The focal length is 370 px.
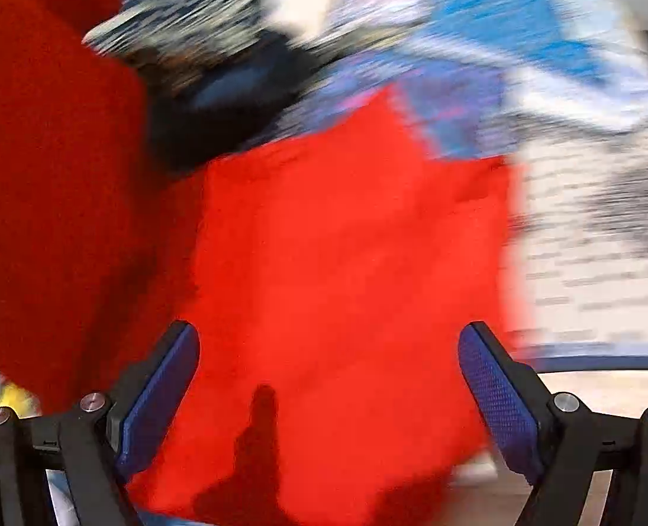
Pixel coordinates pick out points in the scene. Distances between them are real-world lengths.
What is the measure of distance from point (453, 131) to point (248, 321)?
0.22 meters

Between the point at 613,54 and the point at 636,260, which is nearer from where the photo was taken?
the point at 636,260

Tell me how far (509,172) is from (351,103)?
160mm

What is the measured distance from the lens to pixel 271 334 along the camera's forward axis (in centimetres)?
19.6

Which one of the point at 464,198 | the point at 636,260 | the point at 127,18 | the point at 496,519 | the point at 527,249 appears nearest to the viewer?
the point at 496,519

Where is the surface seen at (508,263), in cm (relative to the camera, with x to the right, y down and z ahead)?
(10.1, 0.2, 18.3)

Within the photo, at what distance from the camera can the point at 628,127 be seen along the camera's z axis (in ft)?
0.77

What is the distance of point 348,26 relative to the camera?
45.1 centimetres

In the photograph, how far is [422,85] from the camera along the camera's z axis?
30.4 cm

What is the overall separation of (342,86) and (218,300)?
0.24 m

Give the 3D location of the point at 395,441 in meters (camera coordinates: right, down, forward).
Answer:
(0.030, 0.077, 0.140)

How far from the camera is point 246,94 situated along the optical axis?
301 millimetres

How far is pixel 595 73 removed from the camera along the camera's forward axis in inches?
12.17

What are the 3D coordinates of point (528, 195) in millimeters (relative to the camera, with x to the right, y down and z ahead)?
(147, -46, 230)

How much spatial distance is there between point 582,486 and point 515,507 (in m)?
0.08

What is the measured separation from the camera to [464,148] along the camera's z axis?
268mm

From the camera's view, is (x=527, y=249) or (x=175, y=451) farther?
(x=527, y=249)

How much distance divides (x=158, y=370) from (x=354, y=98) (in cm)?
29.9

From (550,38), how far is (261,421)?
0.54 m

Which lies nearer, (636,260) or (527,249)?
(636,260)

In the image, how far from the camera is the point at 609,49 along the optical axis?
32.3cm

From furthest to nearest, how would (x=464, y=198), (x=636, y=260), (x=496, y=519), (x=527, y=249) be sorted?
(x=464, y=198)
(x=527, y=249)
(x=636, y=260)
(x=496, y=519)

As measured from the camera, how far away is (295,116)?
13.27 inches
